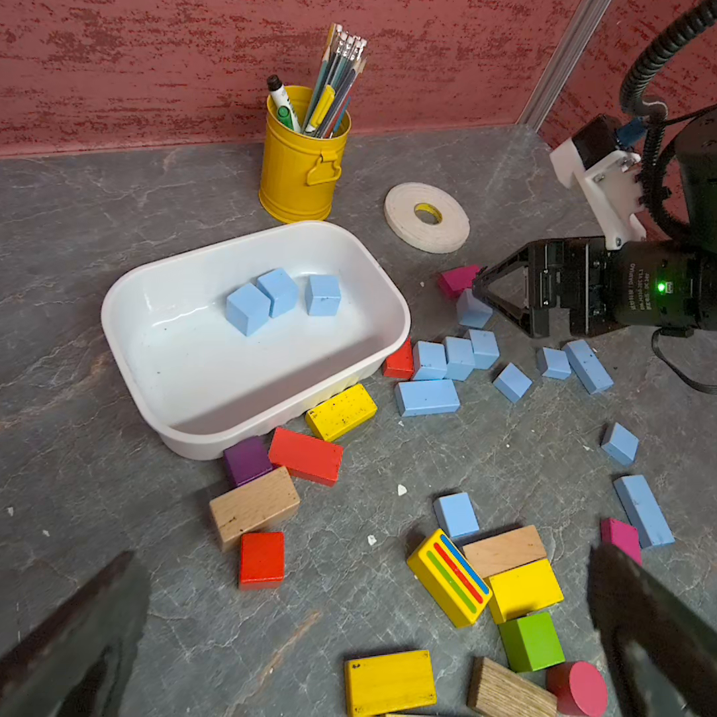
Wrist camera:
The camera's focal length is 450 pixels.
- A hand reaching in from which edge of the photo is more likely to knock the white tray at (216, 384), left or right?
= left
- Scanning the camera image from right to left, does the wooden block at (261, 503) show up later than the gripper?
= yes
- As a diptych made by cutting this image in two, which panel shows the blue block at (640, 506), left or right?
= right
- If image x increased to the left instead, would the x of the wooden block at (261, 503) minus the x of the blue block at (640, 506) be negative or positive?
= positive
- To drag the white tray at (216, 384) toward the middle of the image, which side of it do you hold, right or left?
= right
